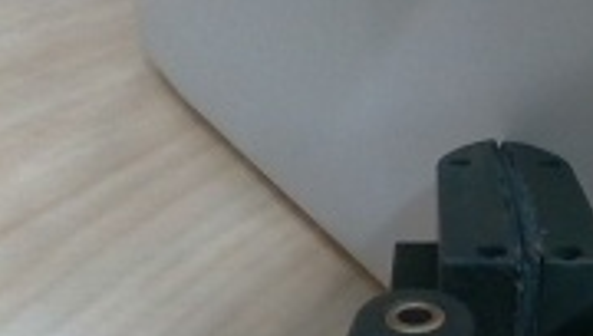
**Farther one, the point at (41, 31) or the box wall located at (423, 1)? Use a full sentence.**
Ranking the point at (41, 31) and the box wall located at (423, 1) by depth, the farther comes out as the point at (41, 31).

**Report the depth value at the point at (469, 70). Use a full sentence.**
The range from the camera to the point at (469, 70) is 9.5 cm.

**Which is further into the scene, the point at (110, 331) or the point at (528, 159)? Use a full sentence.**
Of the two, the point at (110, 331) and the point at (528, 159), the farther is the point at (110, 331).

